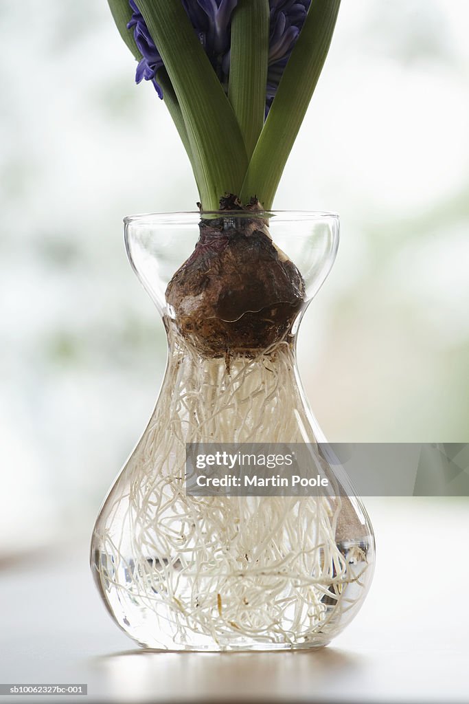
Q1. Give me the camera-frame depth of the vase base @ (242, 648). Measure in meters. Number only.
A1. 0.426

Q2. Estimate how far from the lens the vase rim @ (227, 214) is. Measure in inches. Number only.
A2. 16.8

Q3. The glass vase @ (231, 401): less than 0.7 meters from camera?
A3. yes

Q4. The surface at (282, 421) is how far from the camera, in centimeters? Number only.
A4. 43.8

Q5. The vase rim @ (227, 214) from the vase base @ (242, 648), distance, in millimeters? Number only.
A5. 151

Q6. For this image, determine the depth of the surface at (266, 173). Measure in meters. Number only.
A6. 0.440

